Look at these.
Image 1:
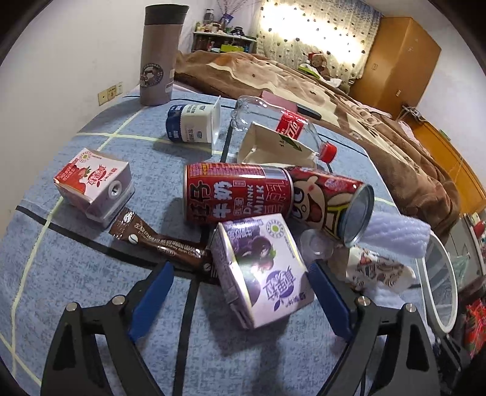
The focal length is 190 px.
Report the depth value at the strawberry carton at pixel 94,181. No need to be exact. 5 inches
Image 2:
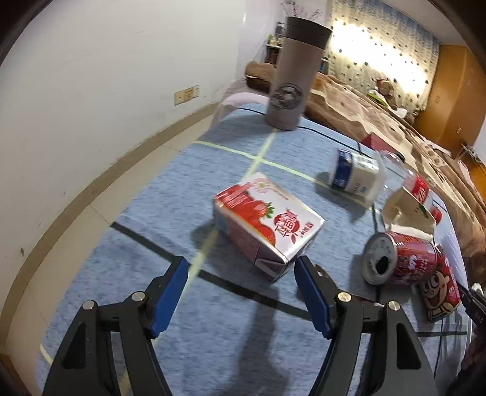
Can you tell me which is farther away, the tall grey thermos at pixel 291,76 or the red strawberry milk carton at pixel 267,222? the tall grey thermos
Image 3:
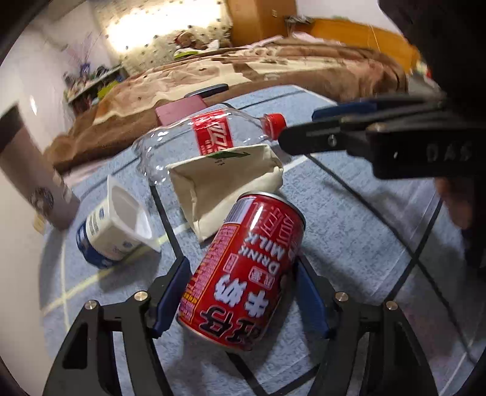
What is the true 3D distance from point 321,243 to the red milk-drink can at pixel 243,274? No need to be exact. 3 inches
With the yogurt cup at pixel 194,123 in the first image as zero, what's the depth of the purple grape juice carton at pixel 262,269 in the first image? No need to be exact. -3 inches
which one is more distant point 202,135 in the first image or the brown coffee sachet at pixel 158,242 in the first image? point 202,135 in the first image
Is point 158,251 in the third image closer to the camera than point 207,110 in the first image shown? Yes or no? yes
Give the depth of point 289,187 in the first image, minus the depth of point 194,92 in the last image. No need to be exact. -14 inches
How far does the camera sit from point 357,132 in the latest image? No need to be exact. 3 inches
